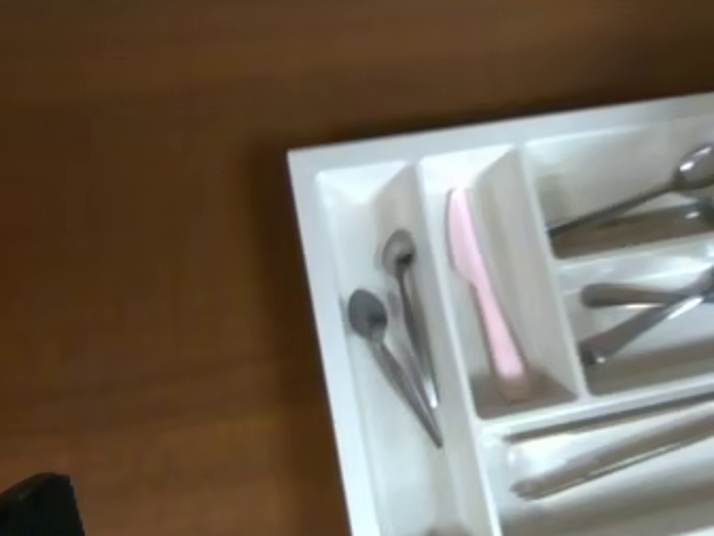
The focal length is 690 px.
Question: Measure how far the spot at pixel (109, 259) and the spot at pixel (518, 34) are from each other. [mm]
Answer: Roughly 388mm

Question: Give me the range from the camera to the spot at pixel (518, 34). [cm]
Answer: Roughly 59.4cm

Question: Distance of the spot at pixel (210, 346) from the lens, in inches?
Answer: Roughly 20.5in

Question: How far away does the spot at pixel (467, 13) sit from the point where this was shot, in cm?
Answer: Roughly 59.8cm

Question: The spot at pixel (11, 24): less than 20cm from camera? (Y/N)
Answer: N

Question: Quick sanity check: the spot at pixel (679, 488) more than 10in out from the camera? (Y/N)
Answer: Y

